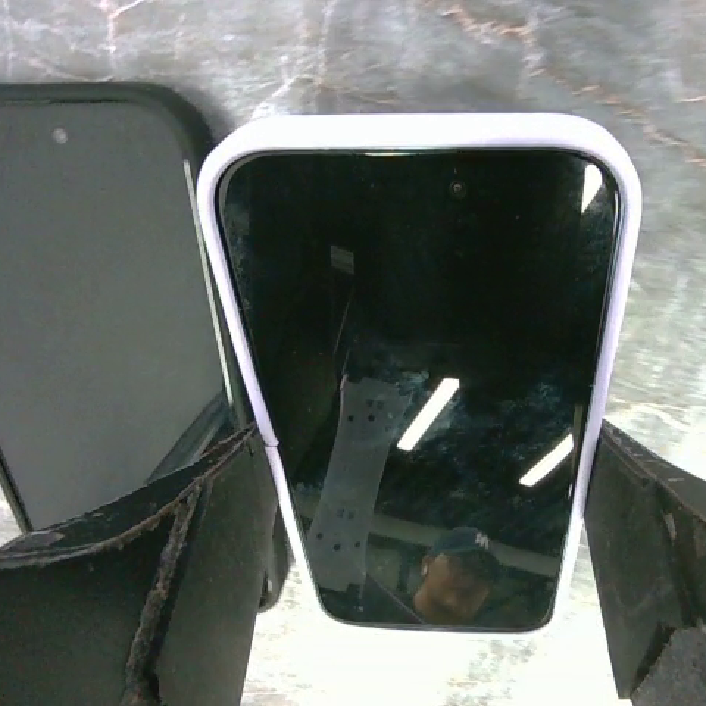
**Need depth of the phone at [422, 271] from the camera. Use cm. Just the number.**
11.0

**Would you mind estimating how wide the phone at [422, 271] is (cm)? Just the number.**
7.9

